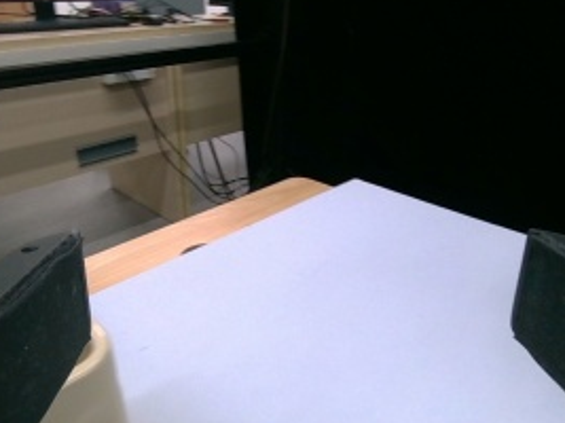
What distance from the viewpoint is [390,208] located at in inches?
22.00

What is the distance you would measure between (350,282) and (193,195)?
1.426m

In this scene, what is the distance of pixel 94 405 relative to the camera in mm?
179

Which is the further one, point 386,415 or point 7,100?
point 7,100

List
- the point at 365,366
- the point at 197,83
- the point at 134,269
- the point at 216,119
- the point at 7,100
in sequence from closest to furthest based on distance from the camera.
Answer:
the point at 365,366, the point at 134,269, the point at 7,100, the point at 197,83, the point at 216,119

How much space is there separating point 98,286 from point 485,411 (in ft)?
1.113

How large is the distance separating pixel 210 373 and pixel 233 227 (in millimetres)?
246

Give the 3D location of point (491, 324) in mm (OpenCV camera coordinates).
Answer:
(165, 90, 372)

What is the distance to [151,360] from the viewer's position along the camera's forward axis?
0.323 meters

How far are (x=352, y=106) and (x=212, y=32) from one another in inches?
20.42

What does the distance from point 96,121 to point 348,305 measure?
1243 millimetres

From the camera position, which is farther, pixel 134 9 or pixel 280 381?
pixel 134 9

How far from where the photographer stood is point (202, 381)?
1.008 feet

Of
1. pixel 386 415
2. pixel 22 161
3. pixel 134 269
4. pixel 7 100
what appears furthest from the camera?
pixel 22 161

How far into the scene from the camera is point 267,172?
5.162ft

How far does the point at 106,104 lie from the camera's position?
1.394 meters

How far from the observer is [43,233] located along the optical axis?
170.2cm

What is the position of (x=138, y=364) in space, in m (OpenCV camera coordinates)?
(-0.103, 0.110, 0.319)

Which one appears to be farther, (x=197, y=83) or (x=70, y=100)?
(x=197, y=83)

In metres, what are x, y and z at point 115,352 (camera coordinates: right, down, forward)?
(-0.124, 0.104, 0.330)

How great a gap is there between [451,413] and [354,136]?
4.537ft

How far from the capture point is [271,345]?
34.2 cm

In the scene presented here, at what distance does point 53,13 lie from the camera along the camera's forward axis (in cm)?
154.0
